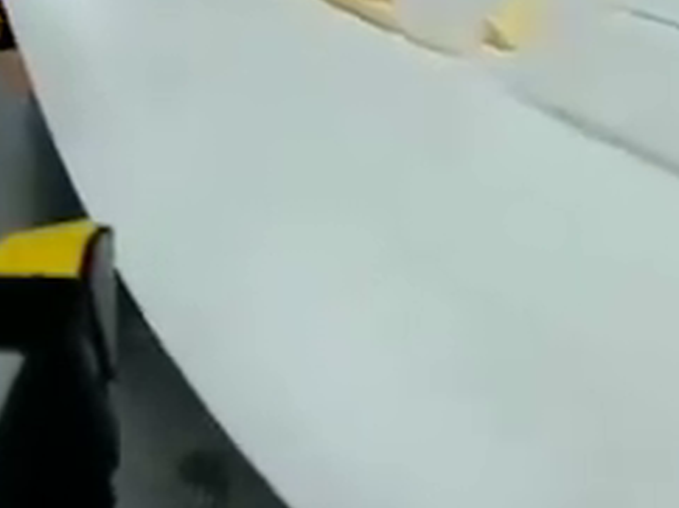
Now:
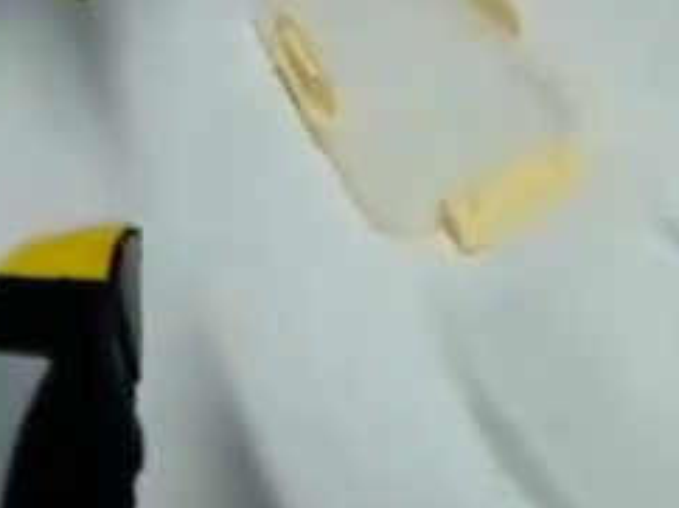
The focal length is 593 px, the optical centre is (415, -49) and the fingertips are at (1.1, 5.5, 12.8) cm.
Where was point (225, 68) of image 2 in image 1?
[284, 13]
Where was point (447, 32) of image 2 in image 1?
out of view
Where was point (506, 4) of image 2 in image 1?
out of view
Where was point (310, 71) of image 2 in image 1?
out of view
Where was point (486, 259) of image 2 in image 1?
[523, 50]
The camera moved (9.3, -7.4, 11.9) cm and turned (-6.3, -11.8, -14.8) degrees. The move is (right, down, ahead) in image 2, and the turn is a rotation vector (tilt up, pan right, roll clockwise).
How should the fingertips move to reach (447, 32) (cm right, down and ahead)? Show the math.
Match in image 1: out of view, so can't triangulate
Depth by eye ≈ 31.2 cm
Right of the camera = (x - centre x) × depth / focal length = (447 - 415) × 31.2 / 593 = 1.7 cm
Down from the camera = (y - centre y) × depth / focal length = (32 - (-49)) × 31.2 / 593 = 4.3 cm
From the fingertips = (right, down, depth) - fingertips = (1.7, 4.3, 31.2) - (1.1, 5.5, 12.8) = (0.6, -1.2, 18.4) cm
Between the fingers? no
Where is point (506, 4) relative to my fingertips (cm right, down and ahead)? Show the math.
Match in image 1: out of view, so can't triangulate
Depth by eye ≈ 28.8 cm
Right of the camera = (x - centre x) × depth / focal length = (506 - 415) × 28.8 / 593 = 4.4 cm
Down from the camera = (y - centre y) × depth / focal length = (4 - (-49)) × 28.8 / 593 = 2.6 cm
From the fingertips = (right, down, depth) - fingertips = (4.4, 2.6, 28.8) - (1.1, 5.5, 12.8) = (3.3, -2.9, 16.0) cm
Between the fingers? no
